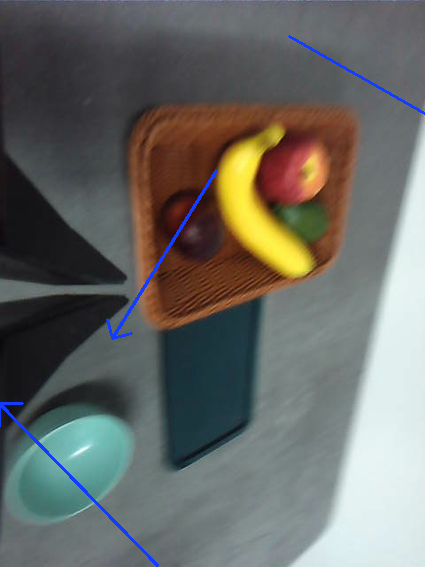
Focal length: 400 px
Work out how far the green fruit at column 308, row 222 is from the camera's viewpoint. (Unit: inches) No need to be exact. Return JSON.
{"estimate_in": 18}
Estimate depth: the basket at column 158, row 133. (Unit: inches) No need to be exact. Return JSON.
{"estimate_in": 12}
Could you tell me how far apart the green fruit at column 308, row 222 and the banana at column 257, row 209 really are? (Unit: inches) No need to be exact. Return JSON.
{"estimate_in": 3}
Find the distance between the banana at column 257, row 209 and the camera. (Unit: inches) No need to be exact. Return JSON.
{"estimate_in": 16}
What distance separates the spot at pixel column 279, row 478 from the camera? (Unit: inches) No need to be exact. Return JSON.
{"estimate_in": 32}
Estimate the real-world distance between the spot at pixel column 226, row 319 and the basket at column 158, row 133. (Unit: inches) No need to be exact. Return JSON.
{"estimate_in": 11}
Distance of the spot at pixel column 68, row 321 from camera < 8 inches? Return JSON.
{"estimate": true}
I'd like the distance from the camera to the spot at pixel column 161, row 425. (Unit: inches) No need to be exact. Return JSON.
{"estimate_in": 21}
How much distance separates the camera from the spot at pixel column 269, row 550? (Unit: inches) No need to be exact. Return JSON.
{"estimate_in": 36}
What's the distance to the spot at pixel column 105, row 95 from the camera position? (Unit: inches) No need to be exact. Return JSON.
{"estimate_in": 13}
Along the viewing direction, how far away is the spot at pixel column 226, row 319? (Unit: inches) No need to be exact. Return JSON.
{"estimate_in": 21}
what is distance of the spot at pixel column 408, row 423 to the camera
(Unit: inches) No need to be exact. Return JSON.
{"estimate_in": 32}
